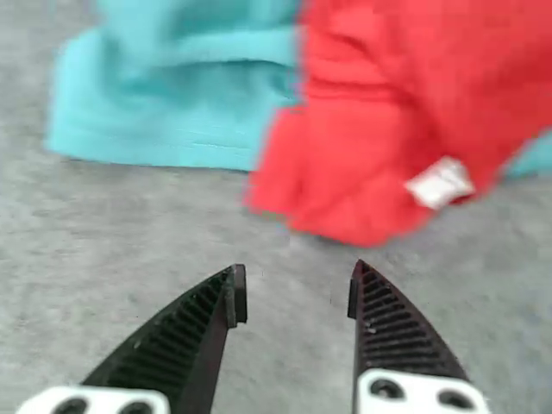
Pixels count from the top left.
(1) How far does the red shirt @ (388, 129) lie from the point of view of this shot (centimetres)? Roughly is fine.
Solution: 14
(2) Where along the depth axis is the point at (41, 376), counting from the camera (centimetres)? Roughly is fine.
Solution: 20
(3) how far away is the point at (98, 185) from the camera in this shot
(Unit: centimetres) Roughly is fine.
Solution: 17
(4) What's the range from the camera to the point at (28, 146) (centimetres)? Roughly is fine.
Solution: 17
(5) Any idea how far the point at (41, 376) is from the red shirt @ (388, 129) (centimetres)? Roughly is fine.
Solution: 20
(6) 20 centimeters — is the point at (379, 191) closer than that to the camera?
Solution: yes
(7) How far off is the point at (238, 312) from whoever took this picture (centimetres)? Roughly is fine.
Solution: 12
